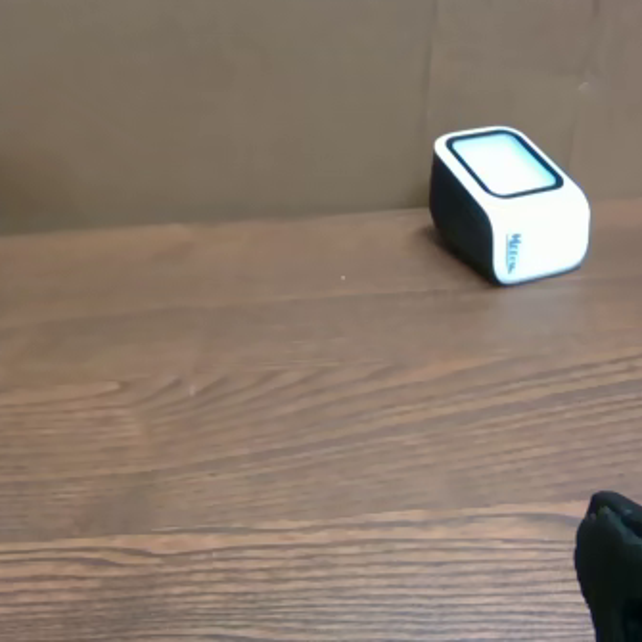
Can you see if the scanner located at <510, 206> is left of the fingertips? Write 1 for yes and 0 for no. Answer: 0
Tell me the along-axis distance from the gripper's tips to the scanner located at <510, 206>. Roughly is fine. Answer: 38 centimeters.
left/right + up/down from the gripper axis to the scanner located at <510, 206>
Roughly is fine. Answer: Right by 17 centimeters; down by 7 centimeters.
